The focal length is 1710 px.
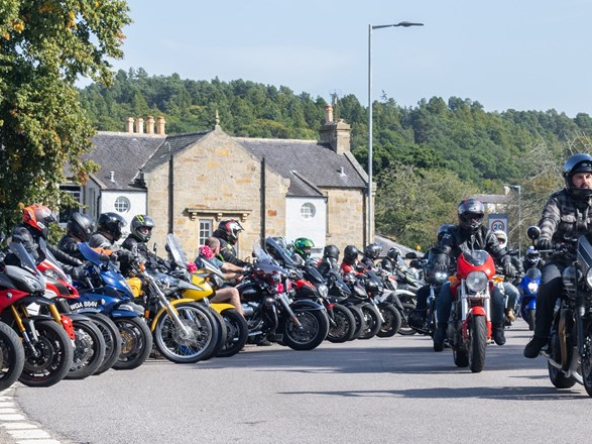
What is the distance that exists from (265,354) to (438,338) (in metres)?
2.99

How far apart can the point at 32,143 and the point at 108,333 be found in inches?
1015

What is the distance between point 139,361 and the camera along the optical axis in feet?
64.4

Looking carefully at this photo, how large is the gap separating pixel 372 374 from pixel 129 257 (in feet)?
12.2

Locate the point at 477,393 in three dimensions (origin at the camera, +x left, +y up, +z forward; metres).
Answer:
(-1.58, -1.49, 14.84)

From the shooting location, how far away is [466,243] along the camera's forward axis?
1821 cm

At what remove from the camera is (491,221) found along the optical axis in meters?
19.3

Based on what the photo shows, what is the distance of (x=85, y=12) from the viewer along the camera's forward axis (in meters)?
43.6

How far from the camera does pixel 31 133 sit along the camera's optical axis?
140ft

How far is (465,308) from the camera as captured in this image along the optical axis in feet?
58.5

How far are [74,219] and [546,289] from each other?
7188mm

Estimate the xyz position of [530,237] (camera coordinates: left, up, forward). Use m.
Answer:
(-2.01, -0.13, 14.59)

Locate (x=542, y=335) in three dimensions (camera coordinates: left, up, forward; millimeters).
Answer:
(-2093, -968, 14466)

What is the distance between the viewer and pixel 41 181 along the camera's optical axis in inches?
1742

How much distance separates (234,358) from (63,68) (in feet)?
74.8

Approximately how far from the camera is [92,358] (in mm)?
17692

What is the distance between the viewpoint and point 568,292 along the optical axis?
1405cm
